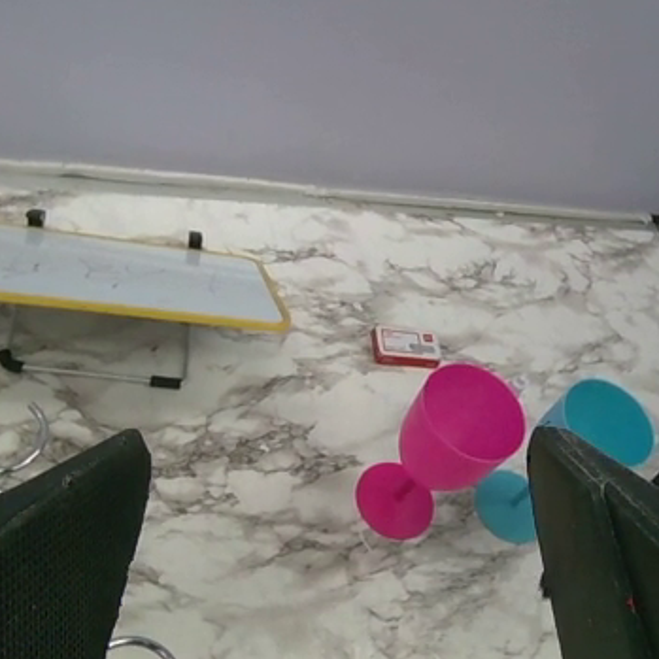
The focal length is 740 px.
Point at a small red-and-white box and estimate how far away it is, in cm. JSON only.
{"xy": [395, 346], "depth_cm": 75.8}
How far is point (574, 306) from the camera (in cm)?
91.4
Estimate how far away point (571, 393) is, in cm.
59.4
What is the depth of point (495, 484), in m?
0.712
